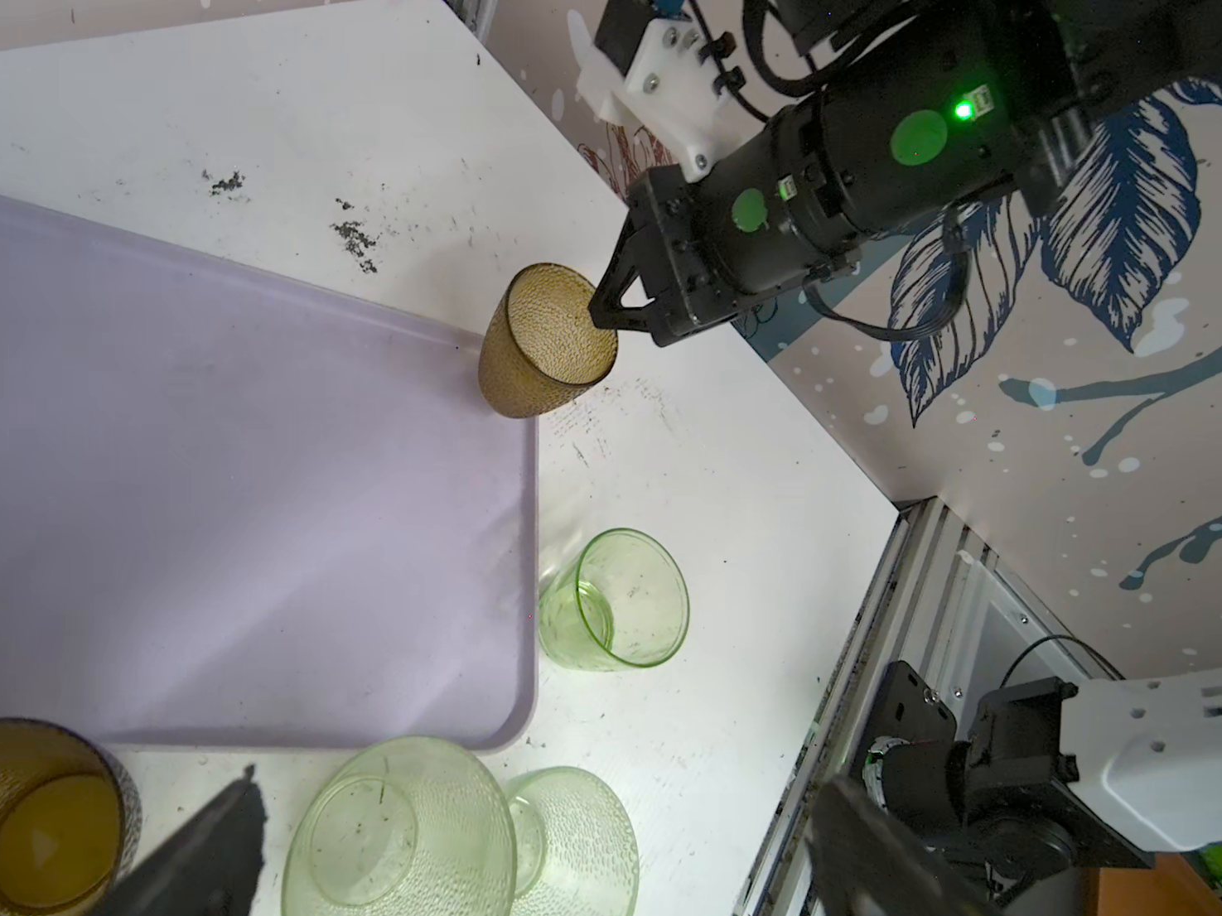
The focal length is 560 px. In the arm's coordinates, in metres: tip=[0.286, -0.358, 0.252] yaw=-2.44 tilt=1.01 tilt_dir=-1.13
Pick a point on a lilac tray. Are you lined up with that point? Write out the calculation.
Lilac tray: at (138, 491)
Spot straight below the gripper: (394, 807)
Error right in the picture ~ -0.132 m
Error up in the picture ~ 0.141 m
Picture right, in the arm's axes = (cos(yaw), sin(yaw)) = (cos(-2.44), sin(-2.44)) = (-0.764, -0.645)
Picture up, in the arm's axes = (-sin(yaw), cos(yaw)) = (0.645, -0.764)
Move = error right * picture right + error up * picture up = -0.132 * (-0.764, -0.645) + 0.141 * (0.645, -0.764) = (0.192, -0.023) m
New position = tip + move = (0.286, -0.358) + (0.192, -0.023) = (0.478, -0.381) m
Length of the move = sqrt(0.192**2 + (-0.023)**2) = 0.193 m
Lined up (within 0.02 m)? 0.193 >= 0.02, so no
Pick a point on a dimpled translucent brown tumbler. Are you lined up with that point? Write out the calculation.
Dimpled translucent brown tumbler: at (558, 333)
Spot straight below the gripper: (394, 807)
Error right in the picture ~ 0.083 m
Error up in the picture ~ 0.252 m
Picture right, in the arm's axes = (cos(yaw), sin(yaw)) = (cos(-2.44), sin(-2.44)) = (-0.764, -0.645)
Picture up, in the arm's axes = (-sin(yaw), cos(yaw)) = (0.645, -0.764)
Move = error right * picture right + error up * picture up = 0.083 * (-0.764, -0.645) + 0.252 * (0.645, -0.764) = (0.099, -0.246) m
New position = tip + move = (0.286, -0.358) + (0.099, -0.246) = (0.385, -0.604) m
Length of the move = sqrt(0.099**2 + (-0.246)**2) = 0.265 m
Lined up (within 0.02 m)? 0.265 >= 0.02, so no
